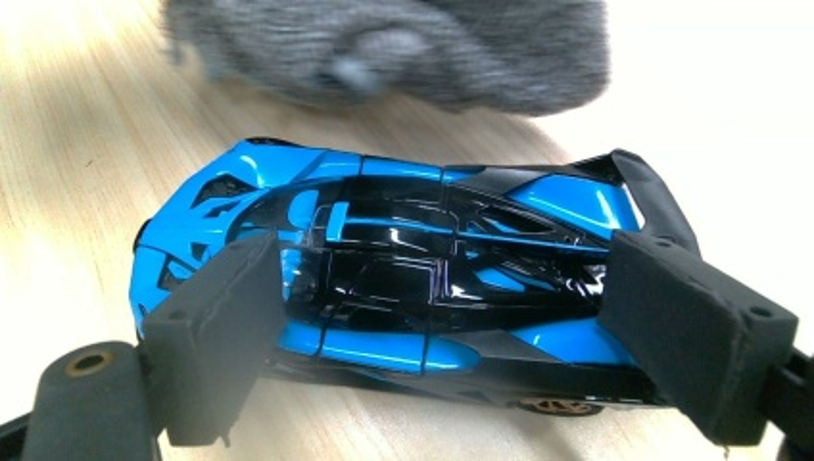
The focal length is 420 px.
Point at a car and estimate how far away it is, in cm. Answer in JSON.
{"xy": [444, 258], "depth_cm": 10.0}
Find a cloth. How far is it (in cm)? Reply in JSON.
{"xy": [509, 56], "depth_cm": 12.5}
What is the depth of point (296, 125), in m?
0.168
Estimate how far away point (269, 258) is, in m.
0.082
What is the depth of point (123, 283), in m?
0.130
